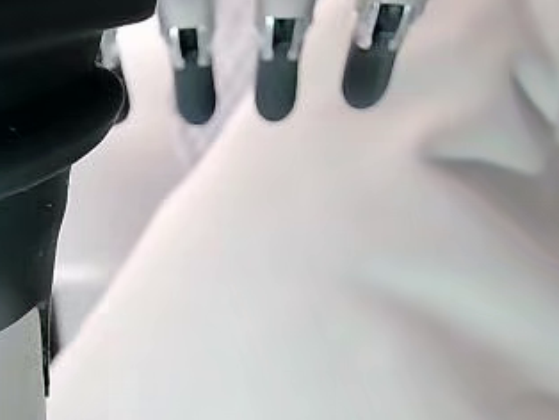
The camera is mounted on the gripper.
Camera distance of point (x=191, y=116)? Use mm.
173mm
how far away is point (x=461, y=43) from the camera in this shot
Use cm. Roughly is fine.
37cm
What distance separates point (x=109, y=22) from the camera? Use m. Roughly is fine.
0.06m
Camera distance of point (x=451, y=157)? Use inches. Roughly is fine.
13in
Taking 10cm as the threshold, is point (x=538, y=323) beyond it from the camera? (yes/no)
yes
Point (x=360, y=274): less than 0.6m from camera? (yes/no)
yes
